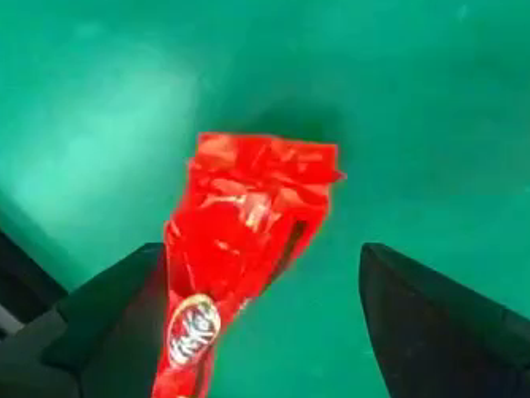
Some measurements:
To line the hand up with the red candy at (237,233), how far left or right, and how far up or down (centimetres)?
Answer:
left 0.7 cm / up 1.0 cm
